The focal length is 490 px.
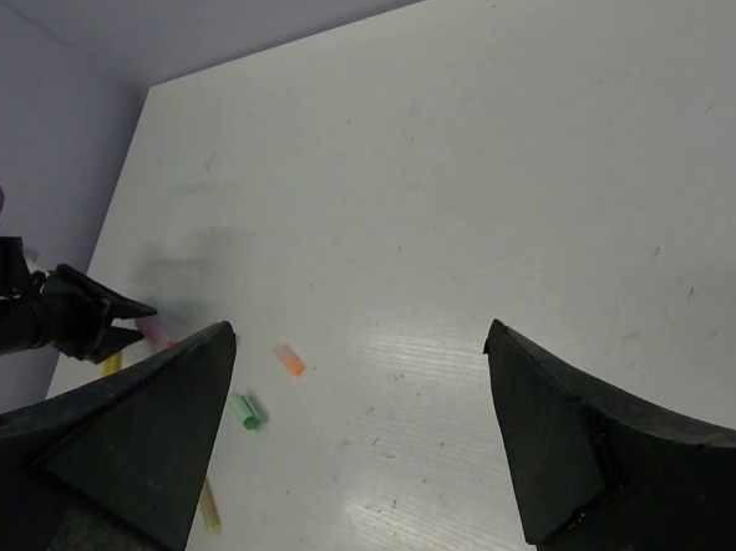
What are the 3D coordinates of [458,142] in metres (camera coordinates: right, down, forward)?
(0.087, -0.127, 0.464)

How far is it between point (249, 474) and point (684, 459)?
49.8 centimetres

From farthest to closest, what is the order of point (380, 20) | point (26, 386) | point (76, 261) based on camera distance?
point (76, 261) > point (26, 386) > point (380, 20)

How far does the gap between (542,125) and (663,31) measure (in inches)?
4.46

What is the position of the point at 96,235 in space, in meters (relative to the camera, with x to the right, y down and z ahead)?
(-0.476, -0.070, 0.860)

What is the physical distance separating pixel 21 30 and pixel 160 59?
0.685ft

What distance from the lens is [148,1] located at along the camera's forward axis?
661mm

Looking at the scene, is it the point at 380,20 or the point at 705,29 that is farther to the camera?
the point at 380,20

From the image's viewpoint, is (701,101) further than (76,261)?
No

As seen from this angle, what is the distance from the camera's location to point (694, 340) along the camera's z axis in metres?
0.314

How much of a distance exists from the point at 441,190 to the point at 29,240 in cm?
68.6

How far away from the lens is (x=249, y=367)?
1.750 ft

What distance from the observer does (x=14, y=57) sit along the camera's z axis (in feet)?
2.476

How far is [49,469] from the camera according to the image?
0.068 m

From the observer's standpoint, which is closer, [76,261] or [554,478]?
[554,478]

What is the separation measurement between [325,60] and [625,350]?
48.6 centimetres

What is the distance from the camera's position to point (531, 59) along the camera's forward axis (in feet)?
1.463

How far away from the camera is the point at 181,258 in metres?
0.666

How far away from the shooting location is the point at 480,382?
0.387 m

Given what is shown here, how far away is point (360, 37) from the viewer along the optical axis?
0.588 meters

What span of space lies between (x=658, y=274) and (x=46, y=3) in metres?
0.868

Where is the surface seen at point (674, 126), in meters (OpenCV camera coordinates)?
(0.229, -0.112, 0.359)

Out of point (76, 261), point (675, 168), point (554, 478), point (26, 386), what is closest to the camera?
point (554, 478)
